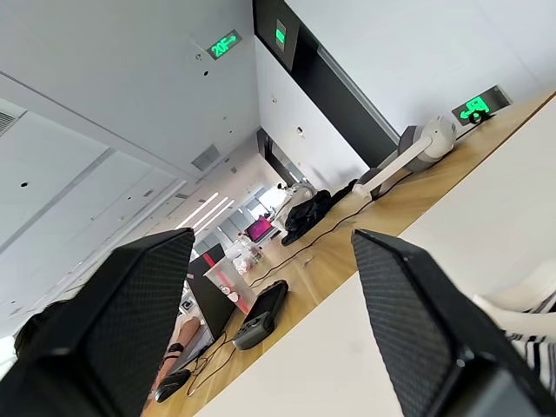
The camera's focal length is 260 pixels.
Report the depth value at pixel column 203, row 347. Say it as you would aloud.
Seventy-nine centimetres.
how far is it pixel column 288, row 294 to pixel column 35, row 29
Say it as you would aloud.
One hundred ninety-two centimetres.
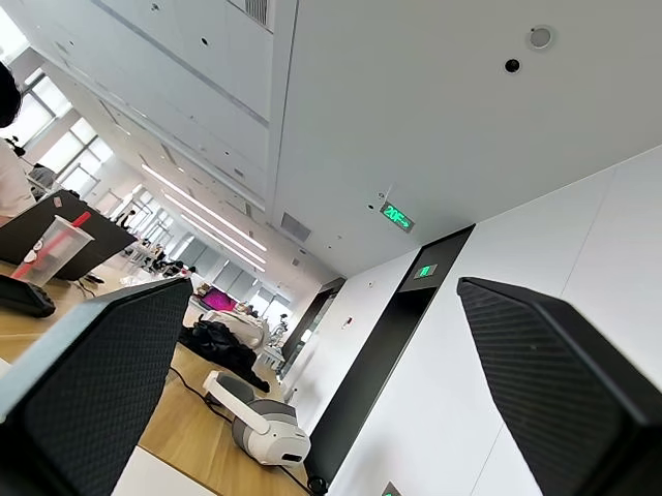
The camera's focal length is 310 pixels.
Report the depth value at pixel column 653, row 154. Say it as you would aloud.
One hundred thirty-eight centimetres.
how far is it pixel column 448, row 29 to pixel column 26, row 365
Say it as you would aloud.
One hundred eighty-eight centimetres.
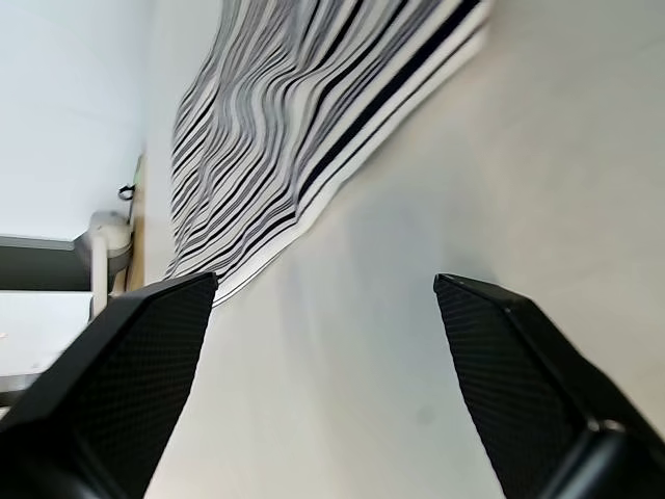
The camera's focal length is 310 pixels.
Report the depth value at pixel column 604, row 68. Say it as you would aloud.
Nine centimetres.
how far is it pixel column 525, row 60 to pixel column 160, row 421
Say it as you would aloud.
Fifteen centimetres.
